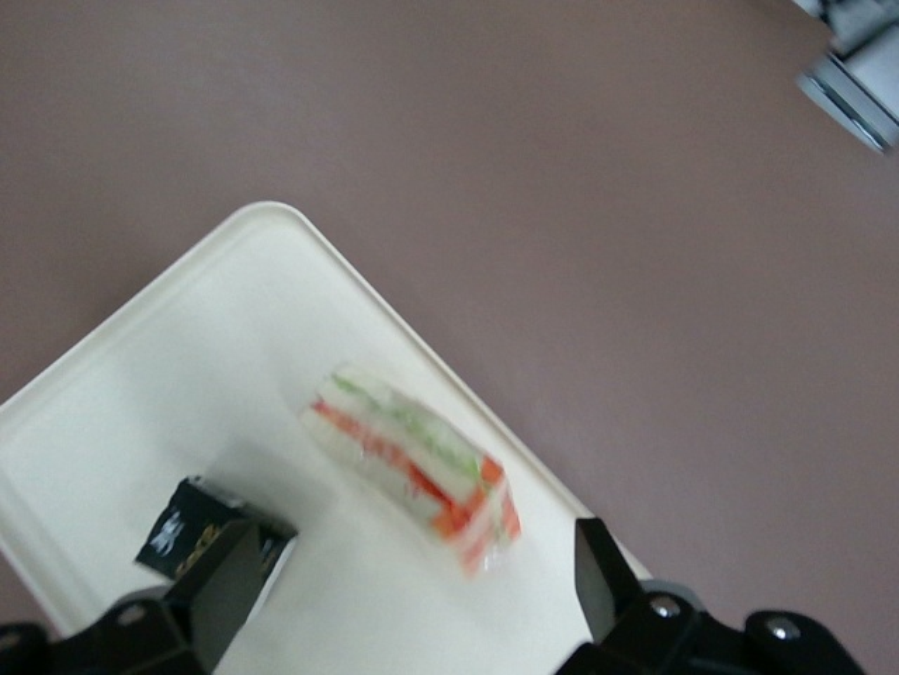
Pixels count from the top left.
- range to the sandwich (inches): 10
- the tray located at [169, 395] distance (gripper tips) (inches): 10
